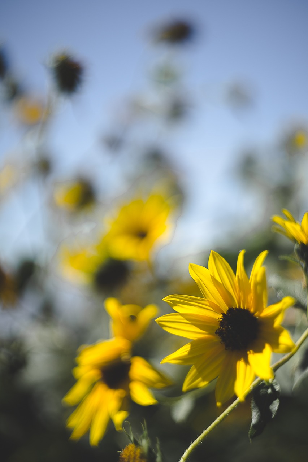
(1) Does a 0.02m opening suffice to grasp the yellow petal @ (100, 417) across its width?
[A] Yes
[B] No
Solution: [A] Yes
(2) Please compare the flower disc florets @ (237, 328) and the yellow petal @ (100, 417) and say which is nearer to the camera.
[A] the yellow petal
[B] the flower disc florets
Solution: [B] the flower disc florets
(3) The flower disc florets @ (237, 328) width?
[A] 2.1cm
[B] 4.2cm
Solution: [A] 2.1cm
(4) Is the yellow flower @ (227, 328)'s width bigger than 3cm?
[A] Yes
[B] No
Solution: [A] Yes
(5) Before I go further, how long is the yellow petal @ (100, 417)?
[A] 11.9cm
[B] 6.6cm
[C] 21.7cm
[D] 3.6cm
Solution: [D] 3.6cm
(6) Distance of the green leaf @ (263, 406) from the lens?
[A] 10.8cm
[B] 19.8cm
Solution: [B] 19.8cm
